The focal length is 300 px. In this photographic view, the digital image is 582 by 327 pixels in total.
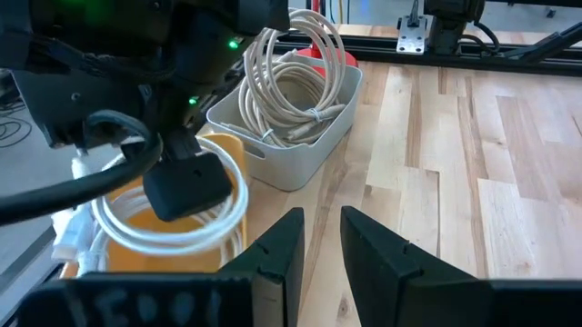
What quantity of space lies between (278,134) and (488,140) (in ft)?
0.954

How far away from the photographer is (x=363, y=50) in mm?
584

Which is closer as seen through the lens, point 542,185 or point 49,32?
point 49,32

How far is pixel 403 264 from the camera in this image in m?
0.063

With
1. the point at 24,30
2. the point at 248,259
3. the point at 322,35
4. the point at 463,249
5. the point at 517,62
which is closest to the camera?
the point at 248,259

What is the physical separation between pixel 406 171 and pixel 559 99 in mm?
297

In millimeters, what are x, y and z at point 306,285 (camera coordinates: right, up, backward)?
(13, -117, -288)

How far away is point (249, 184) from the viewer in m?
0.385

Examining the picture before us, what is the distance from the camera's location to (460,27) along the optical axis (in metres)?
0.515

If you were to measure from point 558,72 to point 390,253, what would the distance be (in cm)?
62.5

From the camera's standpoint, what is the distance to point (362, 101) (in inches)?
19.42

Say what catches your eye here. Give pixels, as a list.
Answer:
- coiled white cable (177, 225)

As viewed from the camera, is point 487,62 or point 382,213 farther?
point 487,62

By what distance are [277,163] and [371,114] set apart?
205mm

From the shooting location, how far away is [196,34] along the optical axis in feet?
0.527

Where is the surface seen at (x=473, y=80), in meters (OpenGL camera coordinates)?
(0.313, 0.150, -0.509)

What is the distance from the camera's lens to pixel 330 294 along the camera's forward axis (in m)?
0.280

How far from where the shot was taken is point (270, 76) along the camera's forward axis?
1.119 feet
